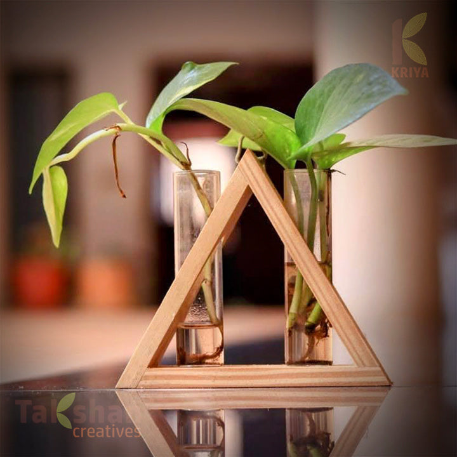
[request] Camera-to-triangular wooden stand located at <192, 282> range? I need it in cm. A rough figure will do.
[reply] Close to 57 cm.
[request] Measure the clear glass tube located at <209, 294> to the plant stem located at <171, 157>, straight line. I need it in cm. A rough figure will do.
[reply] approx 8 cm
[request] Distance of the plant stem located at <171, 157> from the lens? I need it in cm. A rough figure will do.
[reply] Roughly 59 cm from the viewpoint.
[request] Is distance camera to the wooden base bar located at <261, 397> smaller than 30 cm? Write 1 for yes and 0 for no.
[reply] 0
[request] What's the distance to the clear glass tube located at <209, 294> from the camera position? I need it in cm. A rough figure will do.
[reply] I'd estimate 58 cm.
[request] Find the distance between point <205, 181> and the camera. I need it in cm. A rough figure will do.
[reply] 59 cm.
[request] What's the distance from my viewpoint to point <153, 333>? I need it in cm. A rough figure will do.
[reply] That's 57 cm.
